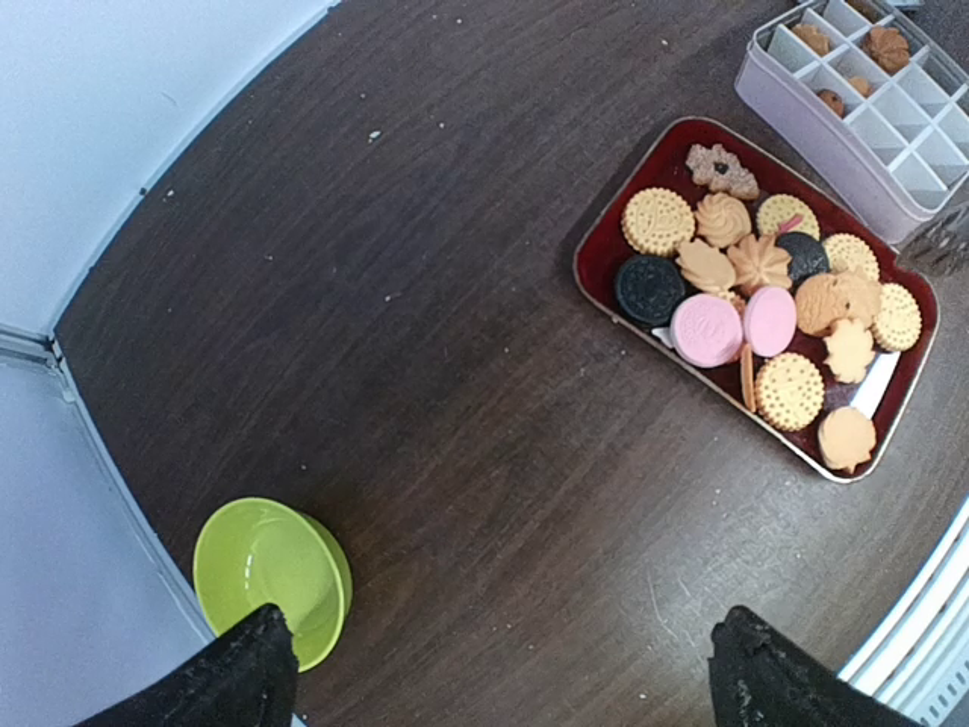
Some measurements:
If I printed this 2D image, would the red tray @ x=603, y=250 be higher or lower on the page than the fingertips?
higher

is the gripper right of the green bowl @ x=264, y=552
yes

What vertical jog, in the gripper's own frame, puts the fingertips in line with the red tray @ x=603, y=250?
3.2 cm up

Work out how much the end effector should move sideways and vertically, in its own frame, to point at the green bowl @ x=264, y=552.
16.3 cm left; 14.9 cm down

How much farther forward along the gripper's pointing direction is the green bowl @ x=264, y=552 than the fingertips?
17.0 cm

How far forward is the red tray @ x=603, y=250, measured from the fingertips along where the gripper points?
26.0 cm

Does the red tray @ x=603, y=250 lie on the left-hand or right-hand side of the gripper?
right

